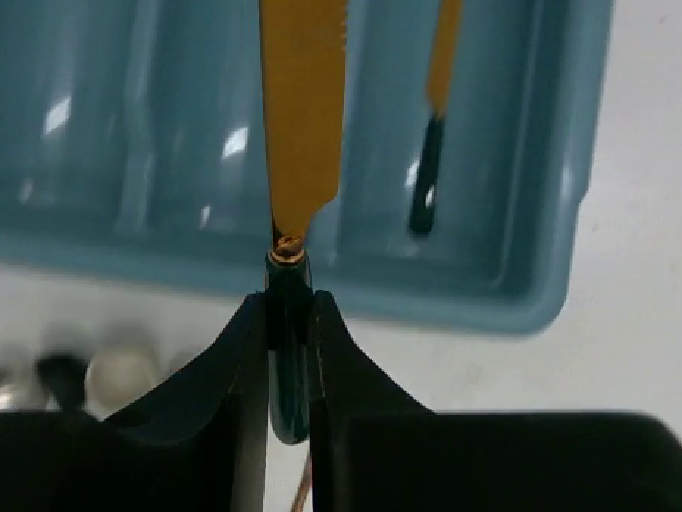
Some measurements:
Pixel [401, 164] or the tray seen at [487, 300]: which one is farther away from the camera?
Pixel [401, 164] is more distant.

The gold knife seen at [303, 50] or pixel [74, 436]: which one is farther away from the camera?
The gold knife seen at [303, 50] is more distant.

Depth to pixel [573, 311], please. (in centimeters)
Depth: 41.3 centimeters.

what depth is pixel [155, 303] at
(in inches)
Roughly 16.1 inches.

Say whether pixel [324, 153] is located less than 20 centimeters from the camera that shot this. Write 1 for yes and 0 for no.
1

